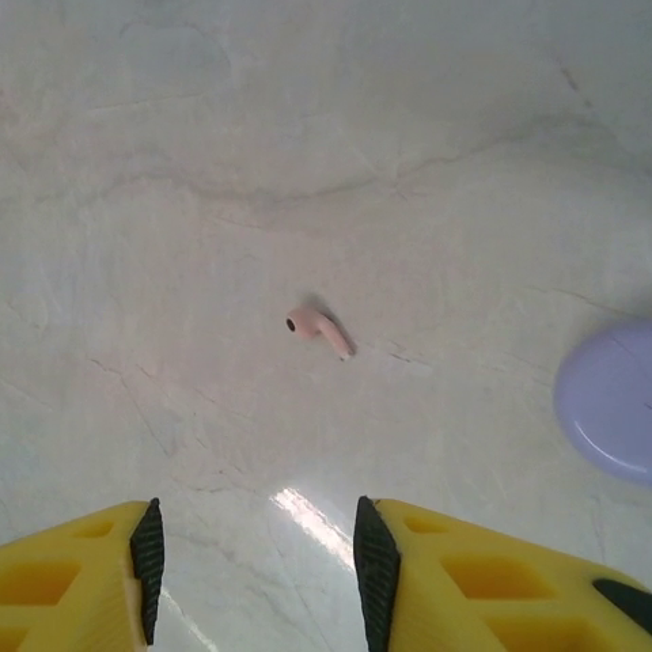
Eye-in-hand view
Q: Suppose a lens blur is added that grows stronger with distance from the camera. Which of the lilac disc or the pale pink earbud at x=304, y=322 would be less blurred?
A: The lilac disc
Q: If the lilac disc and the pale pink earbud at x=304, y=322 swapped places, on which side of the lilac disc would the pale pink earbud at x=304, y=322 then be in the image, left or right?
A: Right
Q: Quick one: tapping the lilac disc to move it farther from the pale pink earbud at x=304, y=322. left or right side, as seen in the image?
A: Left
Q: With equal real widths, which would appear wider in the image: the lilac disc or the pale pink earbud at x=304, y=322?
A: The lilac disc
